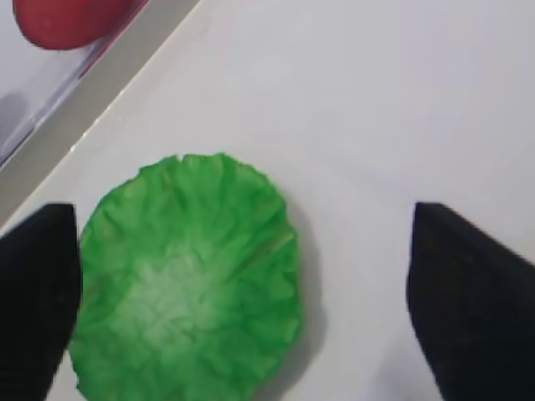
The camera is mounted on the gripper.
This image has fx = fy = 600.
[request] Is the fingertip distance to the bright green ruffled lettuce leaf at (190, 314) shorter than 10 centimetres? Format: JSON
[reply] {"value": false}
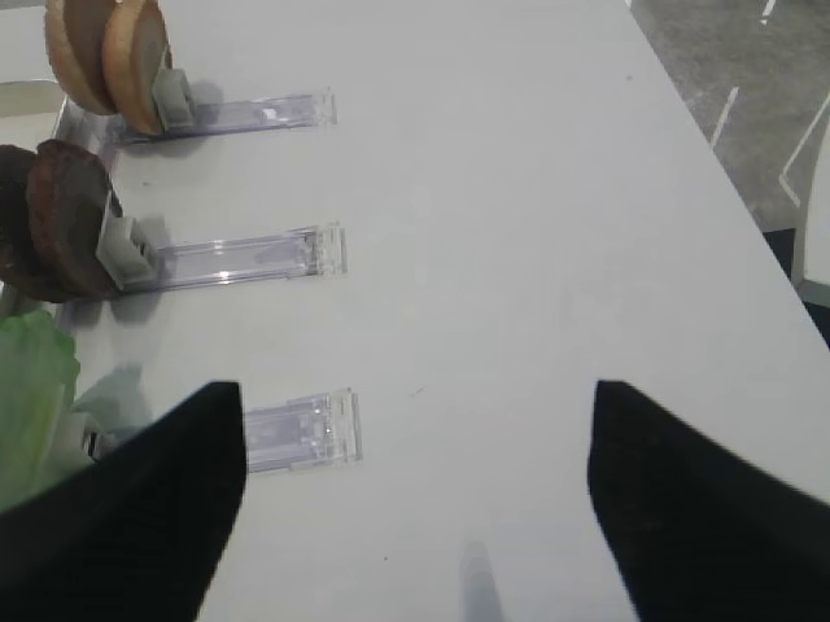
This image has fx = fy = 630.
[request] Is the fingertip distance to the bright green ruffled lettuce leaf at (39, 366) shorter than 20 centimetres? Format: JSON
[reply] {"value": false}
